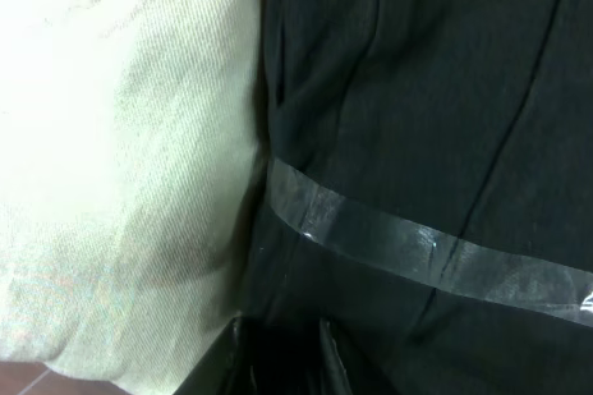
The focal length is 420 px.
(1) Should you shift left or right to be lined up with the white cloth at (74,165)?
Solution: It's left for the white cloth at (74,165).
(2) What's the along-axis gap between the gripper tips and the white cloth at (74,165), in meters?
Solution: Around 0.029 m forward.
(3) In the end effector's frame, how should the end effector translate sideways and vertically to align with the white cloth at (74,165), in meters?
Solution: It's 0.058 m left and 0.031 m up.
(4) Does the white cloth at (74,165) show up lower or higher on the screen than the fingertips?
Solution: The white cloth at (74,165) is higher in the photo.
